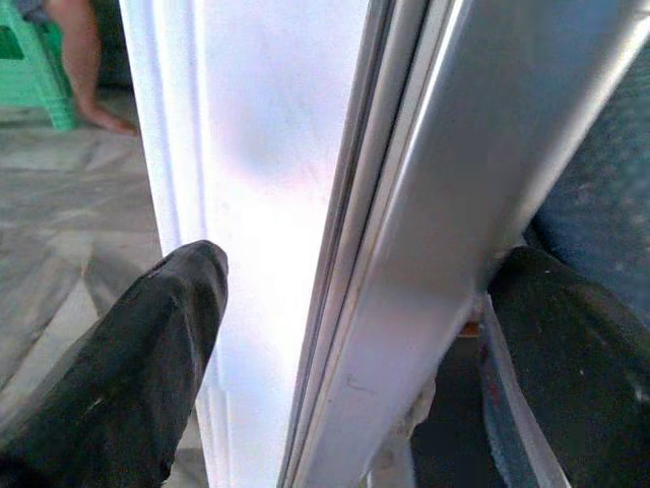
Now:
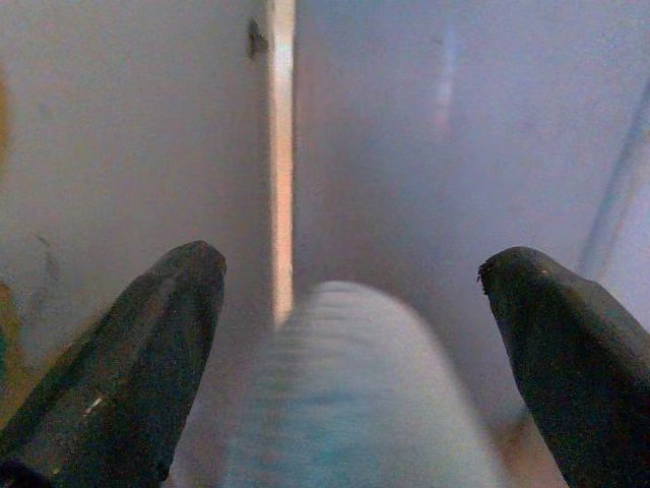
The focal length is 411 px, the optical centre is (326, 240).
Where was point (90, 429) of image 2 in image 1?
on the gripper
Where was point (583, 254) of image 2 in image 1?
out of view
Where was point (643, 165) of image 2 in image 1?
out of view
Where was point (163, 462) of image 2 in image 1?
on the gripper
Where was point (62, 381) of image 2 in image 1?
on the gripper
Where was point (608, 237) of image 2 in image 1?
out of view
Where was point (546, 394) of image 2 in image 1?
on the gripper
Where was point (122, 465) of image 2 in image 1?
on the gripper
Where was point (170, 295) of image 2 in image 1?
on the gripper
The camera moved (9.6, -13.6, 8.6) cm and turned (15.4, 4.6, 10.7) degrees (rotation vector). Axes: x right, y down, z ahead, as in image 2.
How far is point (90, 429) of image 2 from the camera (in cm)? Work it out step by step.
Same point in image 1: it moves with the camera, so can't triangulate
Depth by eye ≈ 5.6 cm
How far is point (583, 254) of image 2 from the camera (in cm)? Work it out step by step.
Same point in image 1: out of view, so can't triangulate
Depth by eye ≈ 54.0 cm
